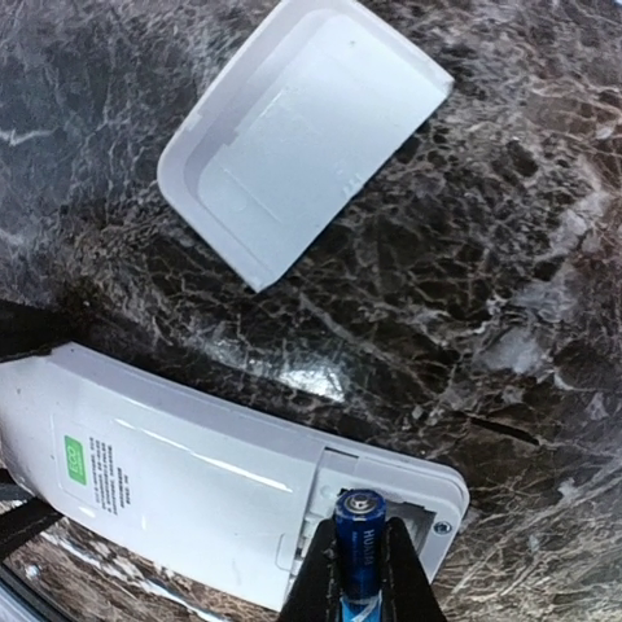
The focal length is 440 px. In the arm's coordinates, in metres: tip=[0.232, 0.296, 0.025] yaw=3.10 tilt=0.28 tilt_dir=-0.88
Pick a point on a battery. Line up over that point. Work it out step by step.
Battery: at (360, 508)
Where the gripper would land: (370, 501)
Error right in the picture ≈ 0.001 m
Error up in the picture ≈ 0.015 m
Picture right, in the arm's axes = (cos(yaw), sin(yaw)) = (cos(3.10), sin(3.10)) = (-0.999, 0.042)
Picture up, in the arm's axes = (-sin(yaw), cos(yaw)) = (-0.042, -0.999)
Move = error right * picture right + error up * picture up = 0.001 * (-0.999, 0.042) + 0.015 * (-0.042, -0.999) = (-0.002, -0.015) m
Goal = tip + move = (0.232, 0.296) + (-0.002, -0.015) = (0.230, 0.281) m
Length of the move = sqrt((-0.002)^2 + (-0.015)^2) = 0.015 m
Lined up before moving (within 0.02 m)? 0.015 < 0.02, so yes
